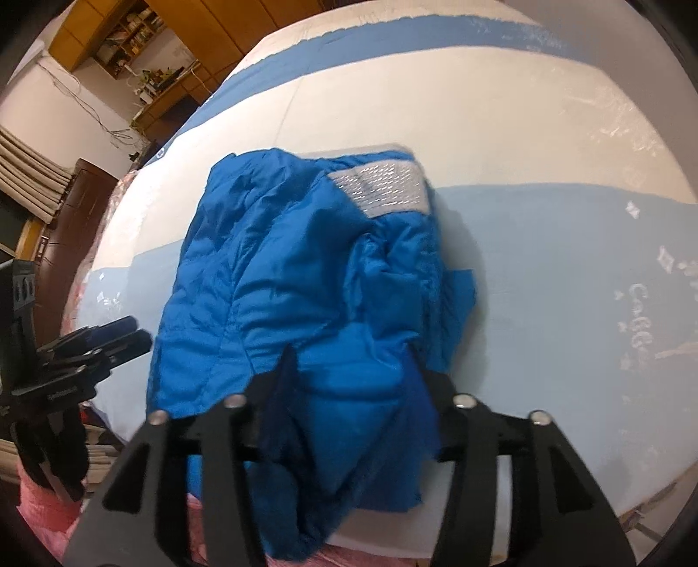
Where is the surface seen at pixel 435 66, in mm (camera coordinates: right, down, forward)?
(129, -338, 291)

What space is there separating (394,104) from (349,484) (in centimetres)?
38.0

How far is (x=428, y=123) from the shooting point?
0.258 meters

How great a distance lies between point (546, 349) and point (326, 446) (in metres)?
0.185

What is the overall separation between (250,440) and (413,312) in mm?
98

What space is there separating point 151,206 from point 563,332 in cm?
72.5

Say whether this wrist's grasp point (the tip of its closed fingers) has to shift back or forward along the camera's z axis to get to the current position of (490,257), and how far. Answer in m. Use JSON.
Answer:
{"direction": "forward", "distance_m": 0.083}

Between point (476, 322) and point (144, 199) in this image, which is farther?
point (144, 199)

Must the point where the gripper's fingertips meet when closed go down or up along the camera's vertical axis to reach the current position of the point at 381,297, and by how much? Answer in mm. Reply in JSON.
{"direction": "up", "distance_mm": 33}

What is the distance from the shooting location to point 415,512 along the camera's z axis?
16.7 cm

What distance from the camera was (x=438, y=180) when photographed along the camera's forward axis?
0.233 m

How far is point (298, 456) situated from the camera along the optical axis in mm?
97

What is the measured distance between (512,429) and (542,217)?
218 millimetres

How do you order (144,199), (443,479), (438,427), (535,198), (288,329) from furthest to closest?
(144,199) → (535,198) → (443,479) → (288,329) → (438,427)

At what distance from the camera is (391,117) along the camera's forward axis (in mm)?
279

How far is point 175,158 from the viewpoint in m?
0.504

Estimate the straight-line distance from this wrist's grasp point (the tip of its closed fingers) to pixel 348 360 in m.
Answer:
0.003

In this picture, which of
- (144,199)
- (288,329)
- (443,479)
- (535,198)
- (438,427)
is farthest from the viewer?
(144,199)

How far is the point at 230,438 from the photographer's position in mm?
61

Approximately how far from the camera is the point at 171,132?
6.914ft

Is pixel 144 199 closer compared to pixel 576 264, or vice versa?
pixel 576 264

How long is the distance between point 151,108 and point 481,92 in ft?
10.301

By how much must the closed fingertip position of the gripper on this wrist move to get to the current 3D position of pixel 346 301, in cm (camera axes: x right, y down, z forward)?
(-0.3, -3.0, 2.1)

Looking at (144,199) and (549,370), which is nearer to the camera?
(549,370)

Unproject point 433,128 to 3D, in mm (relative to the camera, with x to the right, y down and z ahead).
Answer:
(93, -179, 253)

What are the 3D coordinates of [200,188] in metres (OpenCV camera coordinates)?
(-0.259, -0.177, 0.395)

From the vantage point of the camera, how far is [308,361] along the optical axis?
12.9cm
